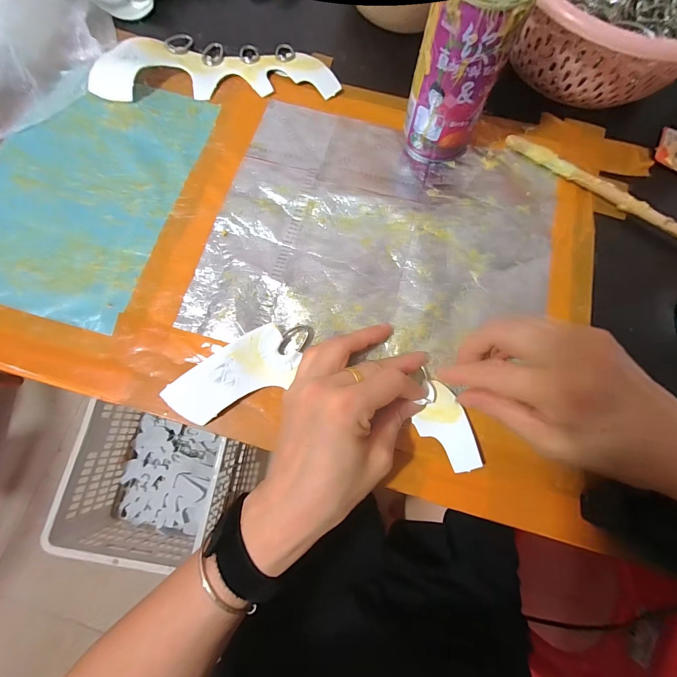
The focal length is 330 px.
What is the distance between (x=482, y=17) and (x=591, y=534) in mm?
344

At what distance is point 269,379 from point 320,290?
0.270ft

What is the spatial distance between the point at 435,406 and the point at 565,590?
1003mm

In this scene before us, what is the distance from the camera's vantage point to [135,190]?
0.954ft

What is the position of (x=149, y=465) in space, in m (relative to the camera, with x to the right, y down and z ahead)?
(-0.465, 0.312, 0.816)

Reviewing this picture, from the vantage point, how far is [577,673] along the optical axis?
50.6cm

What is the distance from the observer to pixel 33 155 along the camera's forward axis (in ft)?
0.964

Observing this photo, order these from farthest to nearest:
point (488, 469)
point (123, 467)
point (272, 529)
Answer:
point (123, 467) > point (488, 469) > point (272, 529)

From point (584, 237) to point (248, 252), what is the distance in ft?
0.968

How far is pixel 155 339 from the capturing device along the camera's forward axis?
25.7 cm

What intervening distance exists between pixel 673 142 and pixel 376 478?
0.418m

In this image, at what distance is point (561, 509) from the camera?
23.7cm

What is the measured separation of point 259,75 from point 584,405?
389mm

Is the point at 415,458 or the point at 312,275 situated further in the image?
the point at 312,275

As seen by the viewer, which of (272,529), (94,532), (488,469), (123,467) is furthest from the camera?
(123,467)

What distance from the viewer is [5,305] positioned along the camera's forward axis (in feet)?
0.850

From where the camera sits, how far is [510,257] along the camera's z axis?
0.935 feet

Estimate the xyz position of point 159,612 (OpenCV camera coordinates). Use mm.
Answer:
(-112, 172, 207)

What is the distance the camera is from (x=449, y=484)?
242 mm

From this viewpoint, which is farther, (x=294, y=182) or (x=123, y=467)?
(x=123, y=467)

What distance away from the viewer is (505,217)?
28.9 centimetres

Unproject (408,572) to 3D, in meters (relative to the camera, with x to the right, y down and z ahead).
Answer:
(0.077, 0.260, 0.367)

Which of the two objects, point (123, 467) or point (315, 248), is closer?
point (315, 248)
